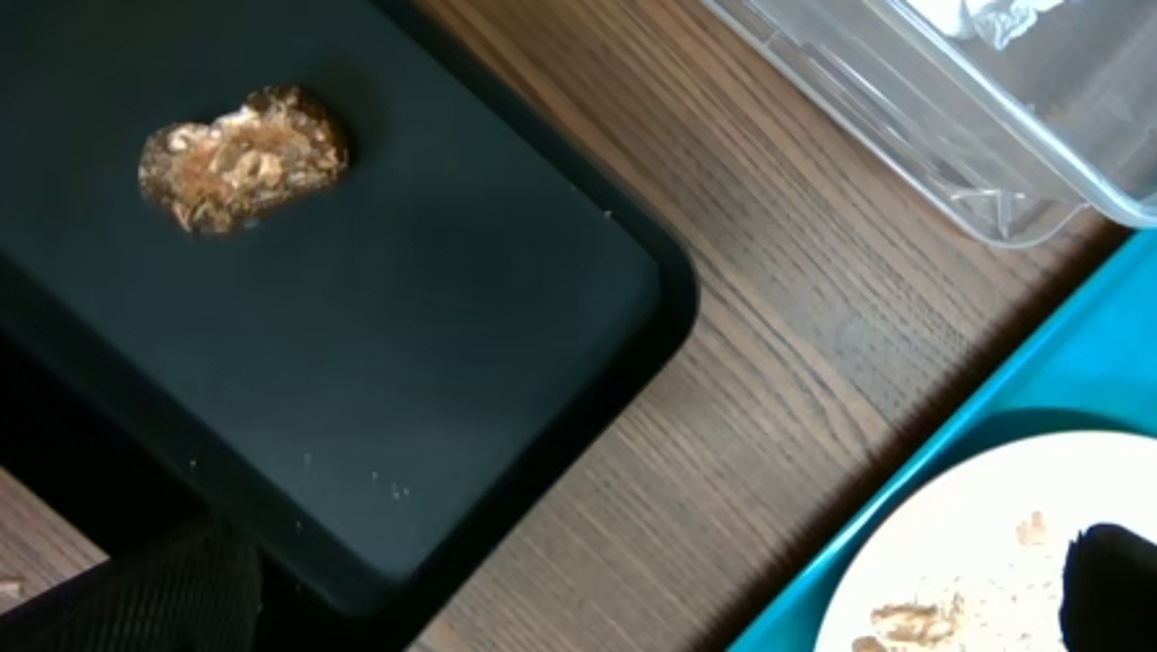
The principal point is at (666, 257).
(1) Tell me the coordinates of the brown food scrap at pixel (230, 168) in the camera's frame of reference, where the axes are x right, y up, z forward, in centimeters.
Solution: -14.1, 2.9, 27.2
